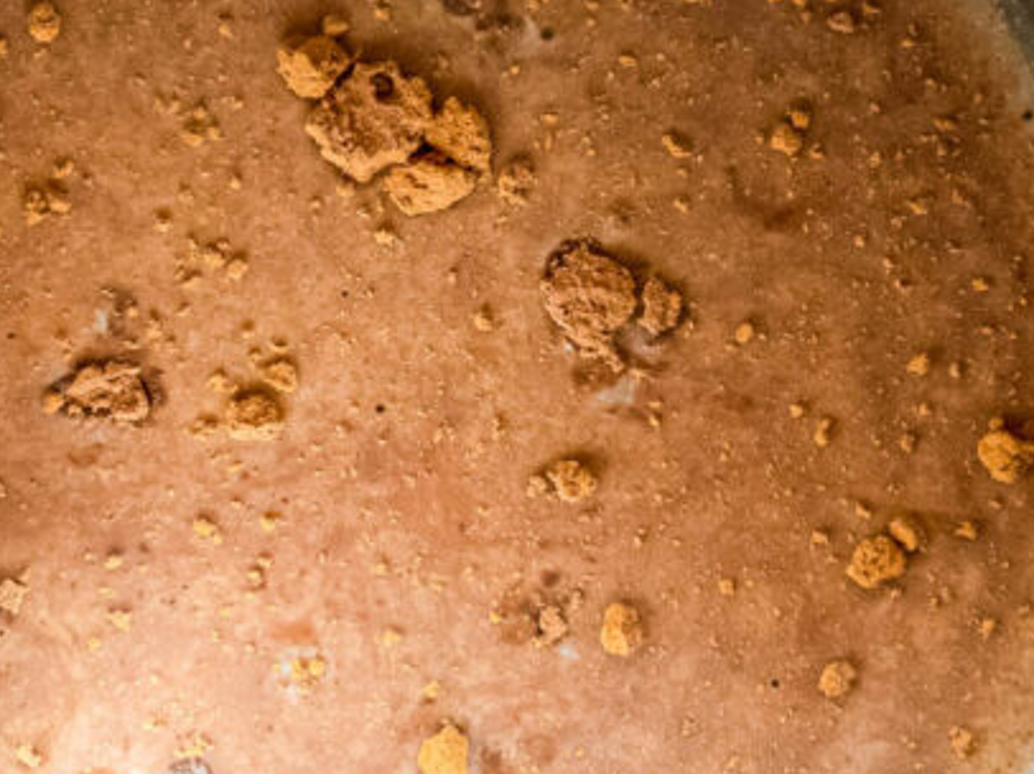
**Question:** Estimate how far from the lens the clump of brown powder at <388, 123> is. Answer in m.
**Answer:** 0.246 meters

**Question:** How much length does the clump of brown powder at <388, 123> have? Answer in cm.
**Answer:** 2.2 centimeters

